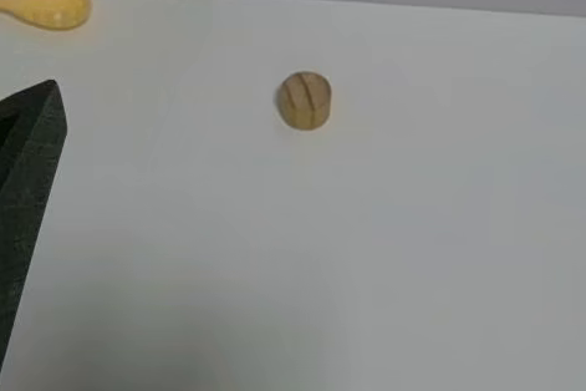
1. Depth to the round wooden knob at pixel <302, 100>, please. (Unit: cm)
51.4 centimetres
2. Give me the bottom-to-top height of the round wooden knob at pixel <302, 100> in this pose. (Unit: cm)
1.6 centimetres
